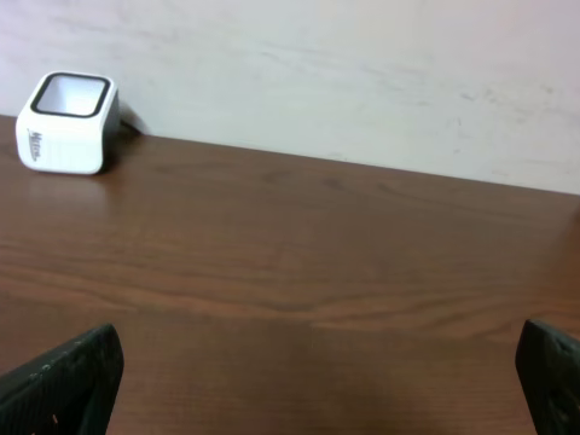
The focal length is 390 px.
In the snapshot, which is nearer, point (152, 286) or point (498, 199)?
point (152, 286)

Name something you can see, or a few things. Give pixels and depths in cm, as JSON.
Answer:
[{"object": "scanner", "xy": [65, 125], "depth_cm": 43.4}]

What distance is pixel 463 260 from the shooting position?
42.4 centimetres

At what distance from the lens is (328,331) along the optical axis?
31.3 cm

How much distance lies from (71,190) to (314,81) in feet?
1.10

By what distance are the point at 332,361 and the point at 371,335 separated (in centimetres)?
4.5

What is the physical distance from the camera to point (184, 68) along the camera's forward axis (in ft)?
1.80

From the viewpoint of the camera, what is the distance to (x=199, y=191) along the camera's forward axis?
0.47 m

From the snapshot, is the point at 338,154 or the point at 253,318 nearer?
the point at 253,318

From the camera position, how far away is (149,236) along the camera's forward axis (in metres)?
0.39

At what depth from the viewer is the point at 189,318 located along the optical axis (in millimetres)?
307

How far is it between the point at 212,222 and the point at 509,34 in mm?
472

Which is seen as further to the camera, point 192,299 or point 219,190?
point 219,190

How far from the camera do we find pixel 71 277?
0.33 meters

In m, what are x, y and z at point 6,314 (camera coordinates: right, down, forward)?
(-0.200, 0.069, 0.289)

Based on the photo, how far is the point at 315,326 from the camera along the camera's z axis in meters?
0.32

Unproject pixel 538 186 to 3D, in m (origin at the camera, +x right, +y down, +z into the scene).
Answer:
(0.419, -0.052, 0.631)

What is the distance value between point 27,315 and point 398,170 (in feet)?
1.63
